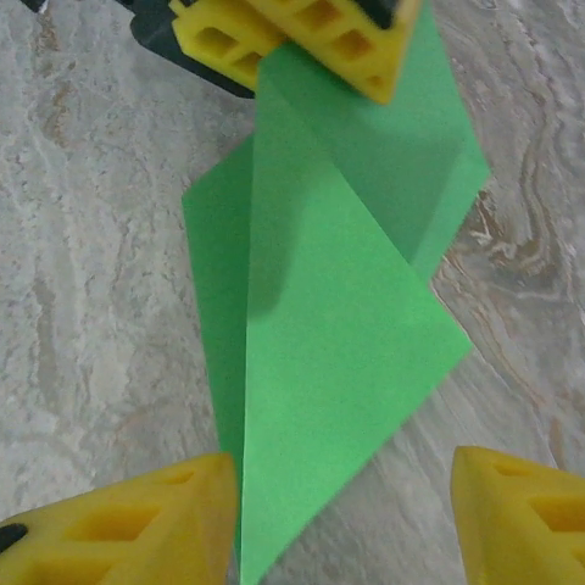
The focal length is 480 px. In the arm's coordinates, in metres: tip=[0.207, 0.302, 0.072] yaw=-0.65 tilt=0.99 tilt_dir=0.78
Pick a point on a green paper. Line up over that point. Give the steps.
Green paper: at (408, 157)
Going straight down, the gripper lands at: (313, 501)
Offset right in the image ≈ 0.027 m
Offset up in the image ≈ 0.102 m
Image right, in the arm's axes = (cos(yaw), sin(yaw)) = (cos(-0.65), sin(-0.65)) = (0.796, -0.605)
Image up, in the arm's axes = (-sin(yaw), cos(yaw)) = (0.605, 0.796)
Move = offset right * image right + offset up * image up = 0.027 * (0.796, -0.605) + 0.102 * (0.605, 0.796) = (0.083, 0.065) m
New position = tip + move = (0.207, 0.302) + (0.083, 0.065) = (0.290, 0.367) m
Length of the move = sqrt(0.083^2 + 0.065^2) = 0.105 m
Lined up already (within 0.02 m)? 0.105 >= 0.02, so no
